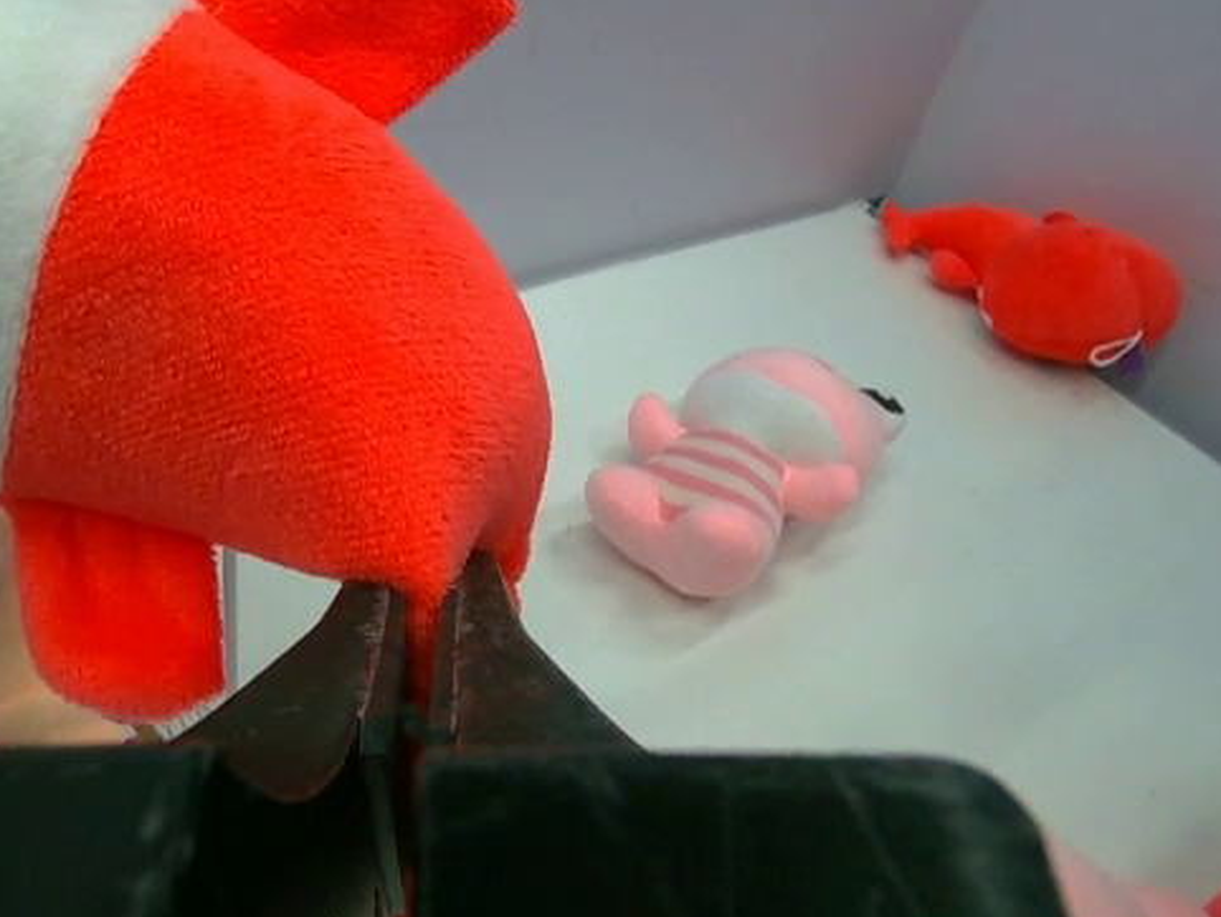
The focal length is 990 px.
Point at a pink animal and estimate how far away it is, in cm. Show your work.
Pixel: (773, 439)
Opposite edges: (637, 400), (823, 518)
Size in the image = sqrt((823 - 637)^2 + (518 - 400)^2) = 220 px
Physical size: about 12.3 cm
Distance = focal length * physical size / size in the image = 990 * 12.3 / 220 = 55.4 cm
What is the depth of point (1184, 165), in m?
0.686
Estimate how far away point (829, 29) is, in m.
0.697
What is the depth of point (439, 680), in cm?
9.2
